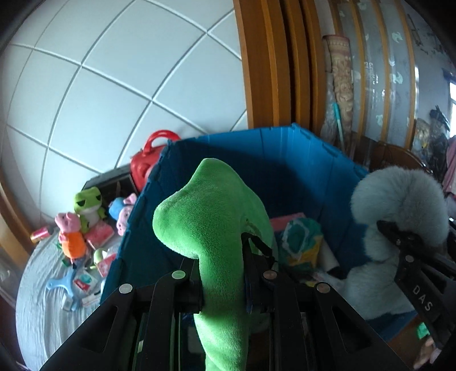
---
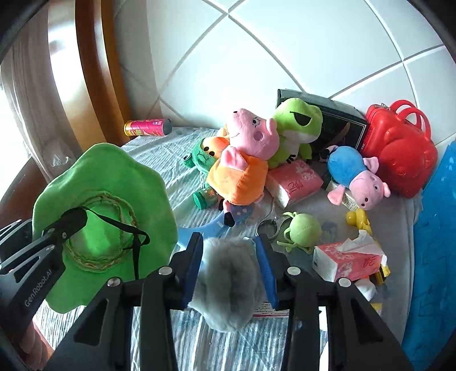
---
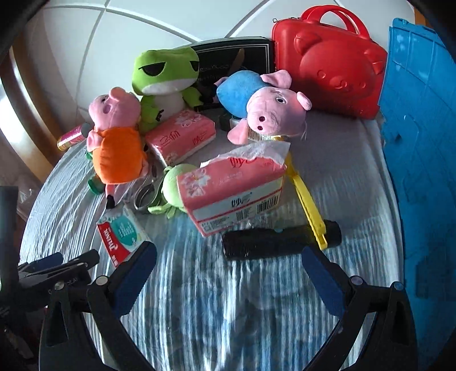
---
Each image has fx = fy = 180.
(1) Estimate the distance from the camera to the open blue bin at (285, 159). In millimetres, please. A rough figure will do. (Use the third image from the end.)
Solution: 555
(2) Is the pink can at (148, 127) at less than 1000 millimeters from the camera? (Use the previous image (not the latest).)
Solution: yes
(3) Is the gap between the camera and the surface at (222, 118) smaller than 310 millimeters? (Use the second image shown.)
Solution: no
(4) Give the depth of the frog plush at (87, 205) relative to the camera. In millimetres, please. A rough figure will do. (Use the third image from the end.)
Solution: 528
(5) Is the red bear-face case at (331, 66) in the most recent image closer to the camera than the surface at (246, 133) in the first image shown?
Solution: yes
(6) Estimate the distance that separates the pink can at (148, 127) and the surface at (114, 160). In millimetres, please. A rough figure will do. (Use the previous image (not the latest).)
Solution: 488
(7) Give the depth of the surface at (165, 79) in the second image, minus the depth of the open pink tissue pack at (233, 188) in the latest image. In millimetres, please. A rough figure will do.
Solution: 352
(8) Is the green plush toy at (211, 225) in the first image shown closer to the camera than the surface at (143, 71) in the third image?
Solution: yes
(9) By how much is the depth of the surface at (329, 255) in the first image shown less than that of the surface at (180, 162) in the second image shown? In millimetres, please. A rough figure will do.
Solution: 185
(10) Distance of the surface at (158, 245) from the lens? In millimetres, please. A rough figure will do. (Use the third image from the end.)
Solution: 246
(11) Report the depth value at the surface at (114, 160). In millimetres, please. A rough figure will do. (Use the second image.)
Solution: 164
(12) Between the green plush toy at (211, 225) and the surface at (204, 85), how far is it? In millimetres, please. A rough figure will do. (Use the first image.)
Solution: 797
